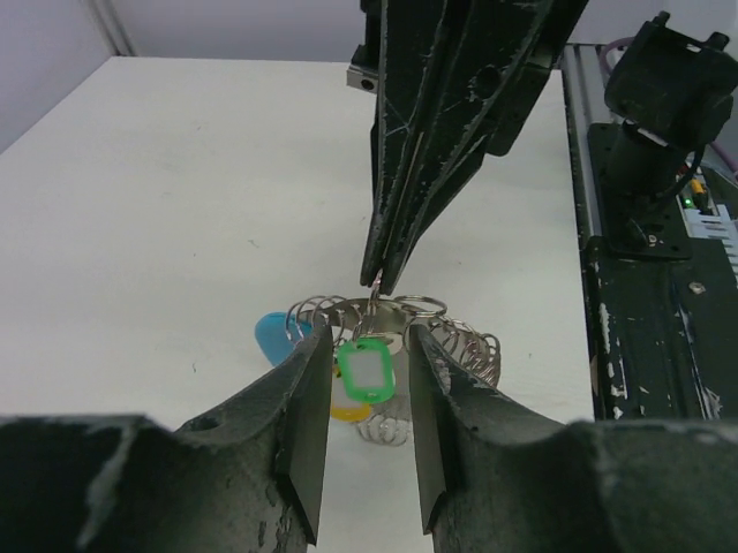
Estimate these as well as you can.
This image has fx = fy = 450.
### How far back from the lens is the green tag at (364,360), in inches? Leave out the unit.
7.1

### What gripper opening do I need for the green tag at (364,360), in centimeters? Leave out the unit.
2.1

